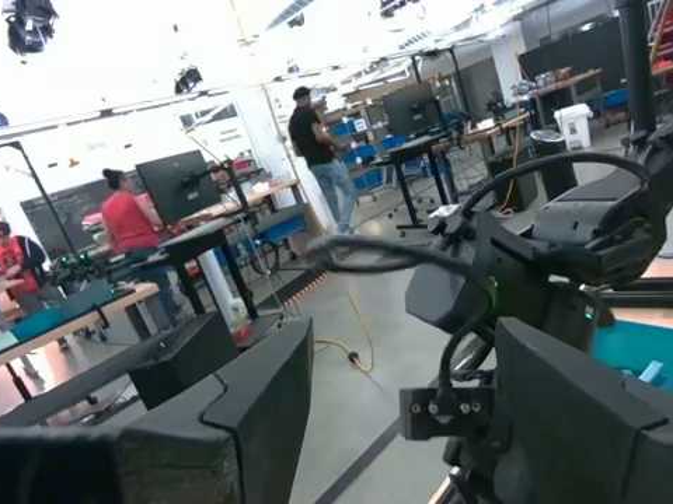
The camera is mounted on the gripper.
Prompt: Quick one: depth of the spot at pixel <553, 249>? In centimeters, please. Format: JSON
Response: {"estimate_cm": 29}

